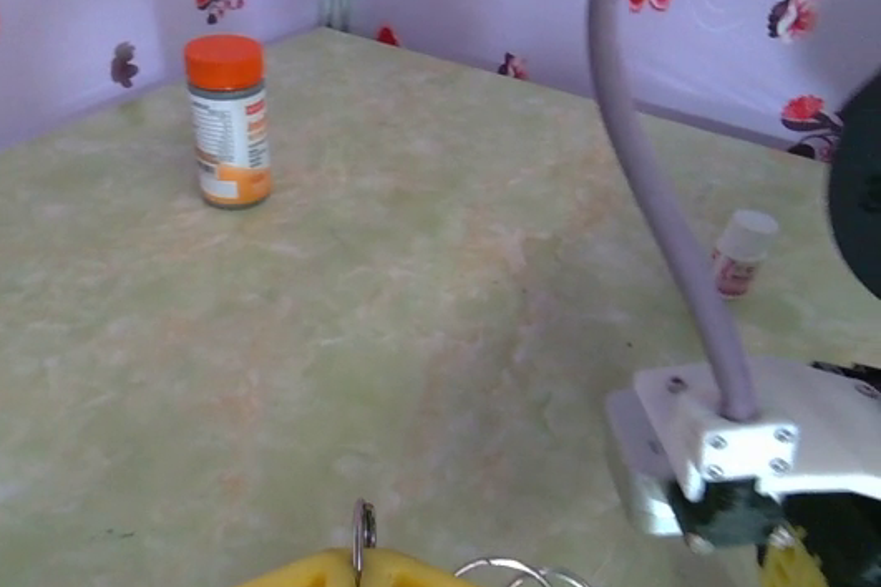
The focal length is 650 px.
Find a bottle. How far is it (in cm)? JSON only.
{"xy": [223, 65], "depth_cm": 41.3}
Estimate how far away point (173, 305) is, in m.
0.40
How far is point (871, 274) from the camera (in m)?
0.12
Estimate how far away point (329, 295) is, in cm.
40.9
